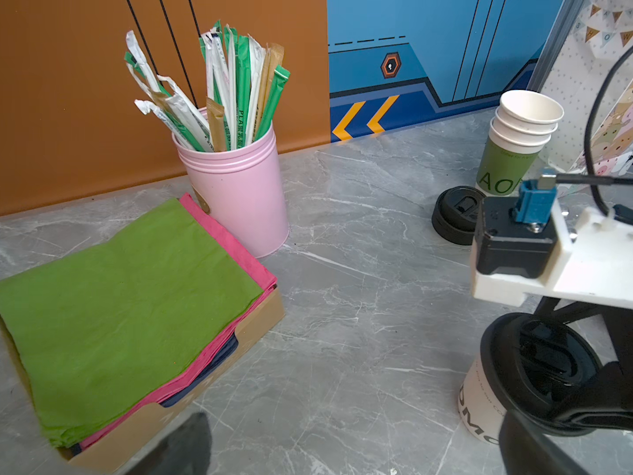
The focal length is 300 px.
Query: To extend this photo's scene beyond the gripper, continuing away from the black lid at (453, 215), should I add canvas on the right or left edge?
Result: left
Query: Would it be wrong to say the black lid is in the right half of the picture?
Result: no
